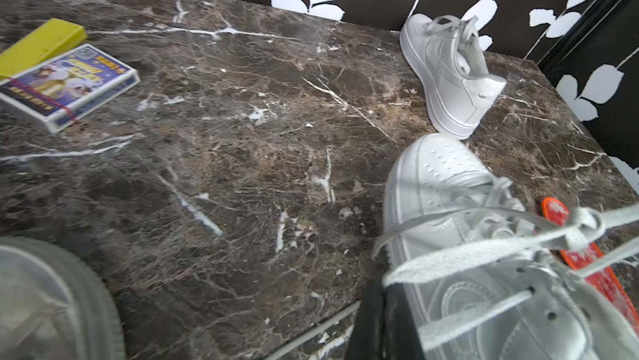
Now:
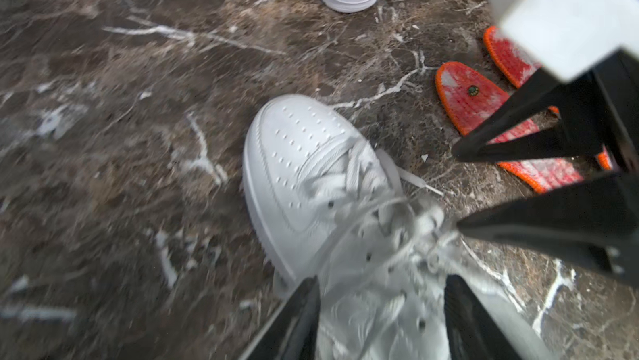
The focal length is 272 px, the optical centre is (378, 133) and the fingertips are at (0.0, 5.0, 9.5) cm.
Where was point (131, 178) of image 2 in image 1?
[282, 169]
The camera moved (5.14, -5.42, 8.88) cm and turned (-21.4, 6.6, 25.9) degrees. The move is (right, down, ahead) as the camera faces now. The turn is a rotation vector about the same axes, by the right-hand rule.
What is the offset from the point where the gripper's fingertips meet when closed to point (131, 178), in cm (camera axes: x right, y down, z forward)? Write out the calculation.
In image 1: (282, 169)
Lens distortion: small
Corrected for the turn = (282, 169) rotated by (21.4, -6.6, -25.9) degrees = (251, 117)
Shift in x = 251 − 131 = 120 px
Pixels from centre = 251 − 378 = -127 px
Depth = (focal length × move right − pixels from centre × move ahead) / shift = (272 × 5.14 − (-127) × 8.88) / 120 = (1398.08 − (-1127.76)) / 120 = 2525.84 / 120 = 21.0 cm
Right of the camera ≈ -19.1 cm
Down from the camera ≈ 3.3 cm
From the fingertips = (right, down, depth) − fingertips = (-19.1, 3.3, 21.0) − (0.0, 5.0, 9.5) = (-19.1, -1.7, 11.5) cm
Would closing now pinch that exact spot? no
